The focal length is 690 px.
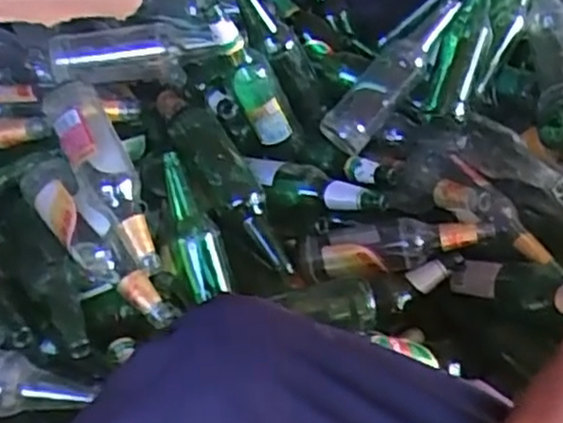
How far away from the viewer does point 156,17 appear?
98.5 cm

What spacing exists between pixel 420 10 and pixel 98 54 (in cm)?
51.9

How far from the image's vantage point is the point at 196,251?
87.5 centimetres

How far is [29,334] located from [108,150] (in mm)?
237

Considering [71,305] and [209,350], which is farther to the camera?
[71,305]

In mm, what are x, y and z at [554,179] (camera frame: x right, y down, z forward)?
(335, -40, 851)

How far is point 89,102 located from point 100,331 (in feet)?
0.939

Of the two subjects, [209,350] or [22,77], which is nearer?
[209,350]

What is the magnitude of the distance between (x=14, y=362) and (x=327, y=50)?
23.83 inches

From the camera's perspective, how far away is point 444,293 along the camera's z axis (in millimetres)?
904

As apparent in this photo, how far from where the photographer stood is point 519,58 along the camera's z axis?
1117 mm

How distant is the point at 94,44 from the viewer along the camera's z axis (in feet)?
2.908

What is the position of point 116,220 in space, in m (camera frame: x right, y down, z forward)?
(-0.200, 0.011, 0.835)

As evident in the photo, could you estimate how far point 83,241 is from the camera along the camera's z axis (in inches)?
35.02

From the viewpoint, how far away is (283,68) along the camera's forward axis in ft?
3.097

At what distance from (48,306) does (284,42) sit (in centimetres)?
45.4

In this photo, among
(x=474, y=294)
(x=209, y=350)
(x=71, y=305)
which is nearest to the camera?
(x=209, y=350)

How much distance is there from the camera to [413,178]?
928 millimetres

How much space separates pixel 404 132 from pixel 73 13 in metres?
0.485

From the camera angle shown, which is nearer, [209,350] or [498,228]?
[209,350]

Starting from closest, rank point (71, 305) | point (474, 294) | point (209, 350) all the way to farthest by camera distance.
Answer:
point (209, 350) → point (71, 305) → point (474, 294)

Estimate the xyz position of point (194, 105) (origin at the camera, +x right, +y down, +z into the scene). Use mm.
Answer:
(-117, -142, 914)

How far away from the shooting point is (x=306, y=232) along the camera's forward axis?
0.951 meters
